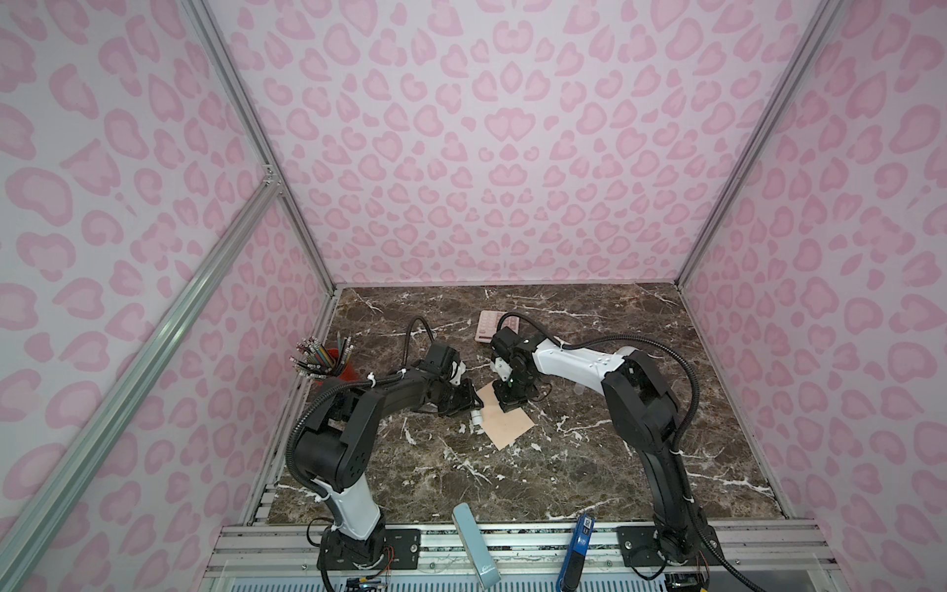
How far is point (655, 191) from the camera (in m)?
1.025
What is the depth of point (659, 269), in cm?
124.0
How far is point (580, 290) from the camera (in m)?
1.217
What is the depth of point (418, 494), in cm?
82.1
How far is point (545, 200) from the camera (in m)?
1.041
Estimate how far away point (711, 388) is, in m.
0.983
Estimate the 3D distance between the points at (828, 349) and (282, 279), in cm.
130.1
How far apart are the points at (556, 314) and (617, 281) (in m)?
0.271
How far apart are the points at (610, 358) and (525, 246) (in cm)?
63.1
